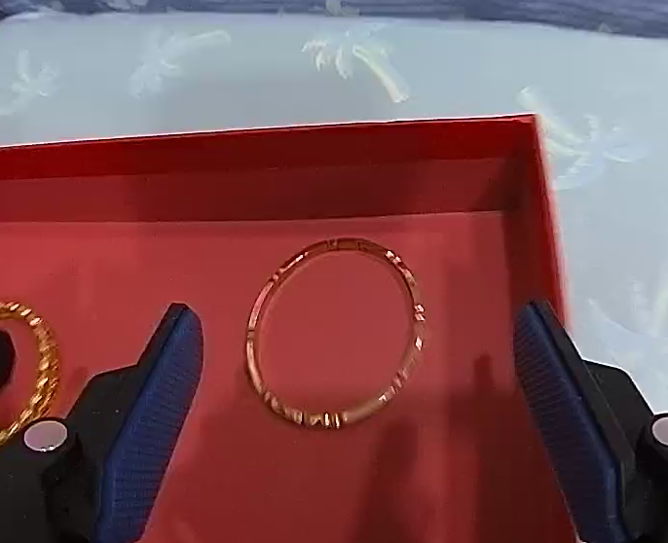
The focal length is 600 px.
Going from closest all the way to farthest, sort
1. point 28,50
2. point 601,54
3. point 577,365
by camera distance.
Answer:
point 577,365 < point 601,54 < point 28,50

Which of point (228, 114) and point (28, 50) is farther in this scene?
point (28, 50)

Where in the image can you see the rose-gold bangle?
(257, 346)

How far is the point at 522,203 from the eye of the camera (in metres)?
0.173

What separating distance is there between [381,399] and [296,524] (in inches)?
1.78

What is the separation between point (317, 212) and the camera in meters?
0.202

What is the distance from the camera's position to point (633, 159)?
0.640 feet

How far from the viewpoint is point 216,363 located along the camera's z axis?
0.192m

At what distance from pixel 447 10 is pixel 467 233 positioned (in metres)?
0.142

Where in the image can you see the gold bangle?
(44,346)

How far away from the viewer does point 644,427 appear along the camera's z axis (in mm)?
79

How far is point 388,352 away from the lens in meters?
0.184

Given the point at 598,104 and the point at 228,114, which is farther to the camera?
the point at 228,114

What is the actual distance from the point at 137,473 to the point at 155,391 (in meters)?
0.015

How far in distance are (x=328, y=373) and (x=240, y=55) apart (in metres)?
0.150

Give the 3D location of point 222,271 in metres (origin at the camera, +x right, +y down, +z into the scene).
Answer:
(-0.038, 0.000, 0.206)

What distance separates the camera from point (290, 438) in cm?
17.8

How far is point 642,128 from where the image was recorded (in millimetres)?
199

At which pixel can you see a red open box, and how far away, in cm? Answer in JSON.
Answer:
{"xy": [218, 144], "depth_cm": 17.5}

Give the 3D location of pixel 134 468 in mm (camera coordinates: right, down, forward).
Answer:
(-30, 31, 86)
